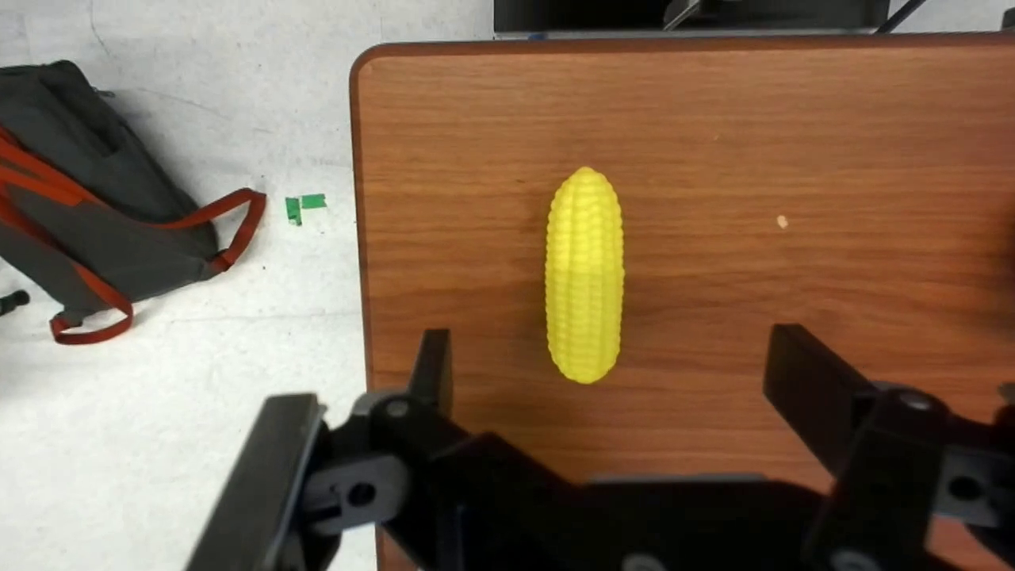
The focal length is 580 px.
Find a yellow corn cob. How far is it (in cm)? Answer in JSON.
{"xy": [586, 277], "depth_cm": 22.7}
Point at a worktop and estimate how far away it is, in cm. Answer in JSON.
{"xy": [714, 159], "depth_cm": 25.9}
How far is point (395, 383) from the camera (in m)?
0.292
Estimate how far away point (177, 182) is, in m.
0.998
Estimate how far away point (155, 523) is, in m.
1.182
